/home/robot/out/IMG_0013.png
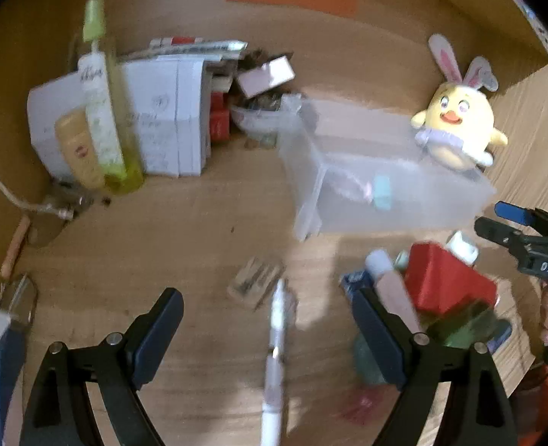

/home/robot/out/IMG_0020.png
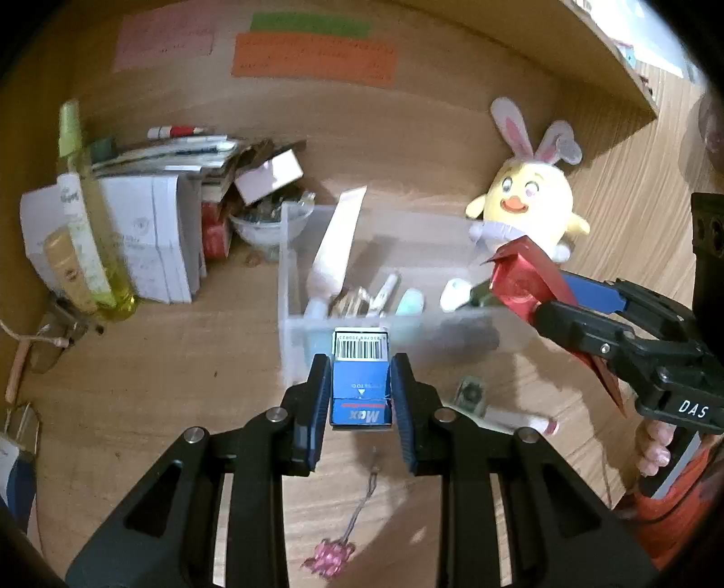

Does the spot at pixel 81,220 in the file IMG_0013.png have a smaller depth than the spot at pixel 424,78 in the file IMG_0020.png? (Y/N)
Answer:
Y.
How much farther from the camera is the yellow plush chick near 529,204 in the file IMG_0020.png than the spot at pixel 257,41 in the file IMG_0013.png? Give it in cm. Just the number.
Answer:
5
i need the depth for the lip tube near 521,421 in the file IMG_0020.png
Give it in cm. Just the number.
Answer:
19
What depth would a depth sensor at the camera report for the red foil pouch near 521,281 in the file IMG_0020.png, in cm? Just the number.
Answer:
12
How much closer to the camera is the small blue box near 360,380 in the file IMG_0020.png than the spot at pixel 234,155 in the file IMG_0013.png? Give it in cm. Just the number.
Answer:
17
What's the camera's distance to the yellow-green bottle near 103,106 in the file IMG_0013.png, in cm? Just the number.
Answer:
15
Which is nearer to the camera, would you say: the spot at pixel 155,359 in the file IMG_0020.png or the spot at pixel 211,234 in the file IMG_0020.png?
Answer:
spot at pixel 155,359 in the file IMG_0020.png
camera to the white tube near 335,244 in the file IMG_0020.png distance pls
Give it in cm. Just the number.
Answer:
25
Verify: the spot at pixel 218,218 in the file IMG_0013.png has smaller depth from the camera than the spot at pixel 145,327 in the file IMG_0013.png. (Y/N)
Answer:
N.
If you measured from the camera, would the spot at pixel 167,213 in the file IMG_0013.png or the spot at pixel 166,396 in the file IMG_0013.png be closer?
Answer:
spot at pixel 166,396 in the file IMG_0013.png
